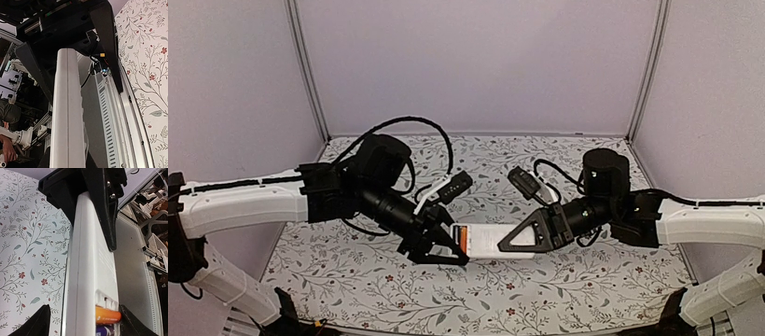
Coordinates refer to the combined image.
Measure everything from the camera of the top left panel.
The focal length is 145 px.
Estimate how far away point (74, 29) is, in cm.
14.7
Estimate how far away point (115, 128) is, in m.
0.360
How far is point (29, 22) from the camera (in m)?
0.145
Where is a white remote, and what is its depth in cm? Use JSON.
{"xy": [69, 125], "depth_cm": 7.0}
